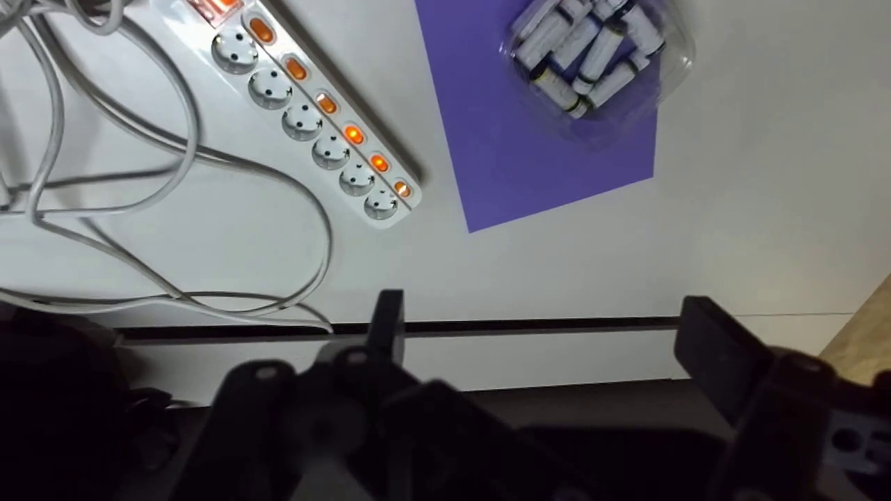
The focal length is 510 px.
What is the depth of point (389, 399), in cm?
9.6
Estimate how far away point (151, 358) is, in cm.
68.9
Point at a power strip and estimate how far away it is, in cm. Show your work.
Location: (258, 54)
Edge pixels: (265, 121), (325, 65)
Size in the image = √((325 - 265)² + (121 - 65)²) = 82 px
True size ≈ 7.9 cm
Distance = focal length × true size / size in the image = 510 × 7.9 / 82 = 49.1 cm
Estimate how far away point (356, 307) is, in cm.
72.1
